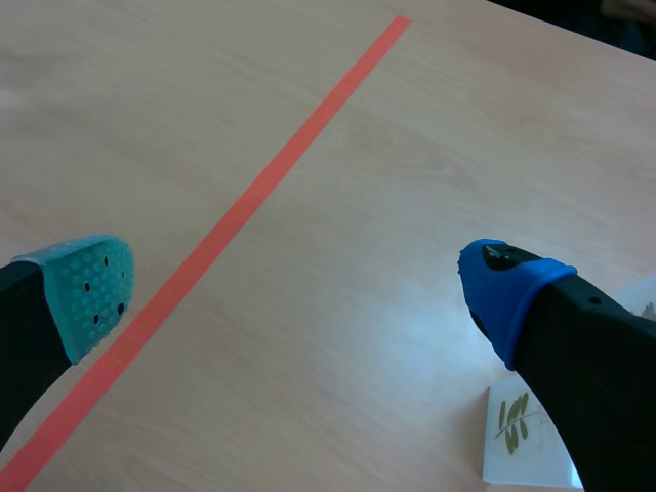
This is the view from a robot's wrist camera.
How distant is the leaf card located at [523, 436] from the spot at [187, 301]?
Options: 24 cm | 72 cm | 42 cm
-> 24 cm
Depth of the spot at [284, 464] from the viewer?
Options: 15 cm | 8 cm | 26 cm
-> 26 cm
Which one is more in the foreground, the spot at [306, 319] or the leaf card located at [523, 436]?
Options: the spot at [306, 319] | the leaf card located at [523, 436]
-> the leaf card located at [523, 436]
What's the distance to the spot at [286, 25] from the camera position?
Options: 47 cm | 10 cm | 22 cm | 5 cm
-> 47 cm
Can you tell how far the spot at [417, 445] is from the camera?
Options: 27 cm | 17 cm
-> 27 cm
Can you measure the spot at [417, 445] to the spot at [284, 464]?
Options: 1 cm | 4 cm | 2 cm | 9 cm
-> 9 cm
What is the Euclidean distance between the spot at [486, 355] and the spot at [286, 25]?
Options: 28 cm | 42 cm
-> 42 cm
I'm wondering how far the spot at [306, 319] is from the spot at [44, 213].
Options: 225 cm | 107 cm | 24 cm | 51 cm
-> 24 cm
